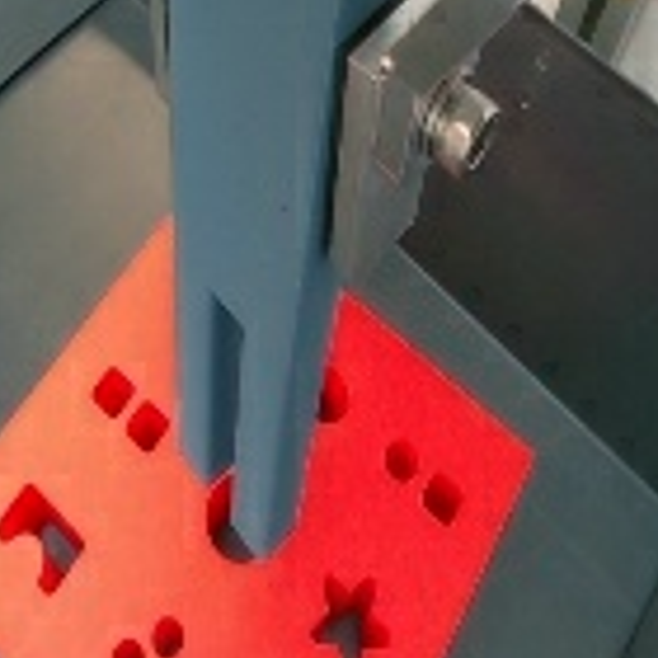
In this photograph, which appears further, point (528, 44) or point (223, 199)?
point (528, 44)

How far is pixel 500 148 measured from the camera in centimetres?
43.2

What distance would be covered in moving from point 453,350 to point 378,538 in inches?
5.30

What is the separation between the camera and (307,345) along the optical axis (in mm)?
160

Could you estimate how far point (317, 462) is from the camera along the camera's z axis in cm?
39.0

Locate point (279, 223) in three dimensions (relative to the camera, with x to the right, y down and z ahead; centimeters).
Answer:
(-1.0, -1.5, 13.9)

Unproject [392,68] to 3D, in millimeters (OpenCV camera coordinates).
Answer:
(9, -28, 106)

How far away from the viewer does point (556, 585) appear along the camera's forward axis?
0.433 meters

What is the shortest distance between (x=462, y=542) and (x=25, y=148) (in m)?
0.356

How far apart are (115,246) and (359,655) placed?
25.3 cm

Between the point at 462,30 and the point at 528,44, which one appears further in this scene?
the point at 528,44

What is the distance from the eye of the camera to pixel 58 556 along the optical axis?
0.394m

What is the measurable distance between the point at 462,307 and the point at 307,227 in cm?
36.9

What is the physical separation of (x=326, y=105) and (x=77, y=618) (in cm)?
29.0

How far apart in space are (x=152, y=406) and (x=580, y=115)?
0.836 feet

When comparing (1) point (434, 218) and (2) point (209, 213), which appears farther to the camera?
(1) point (434, 218)

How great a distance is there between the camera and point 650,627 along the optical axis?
42.3cm

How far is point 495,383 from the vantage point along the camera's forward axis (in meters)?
0.476

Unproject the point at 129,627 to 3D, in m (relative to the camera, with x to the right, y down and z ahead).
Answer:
(-0.096, 0.108, 0.348)

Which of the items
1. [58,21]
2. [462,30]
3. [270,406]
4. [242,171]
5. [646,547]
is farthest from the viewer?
[58,21]

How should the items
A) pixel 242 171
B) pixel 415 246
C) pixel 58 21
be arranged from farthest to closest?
pixel 58 21
pixel 415 246
pixel 242 171

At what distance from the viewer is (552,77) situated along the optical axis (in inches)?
15.71

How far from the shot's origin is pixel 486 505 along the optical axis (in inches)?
15.43
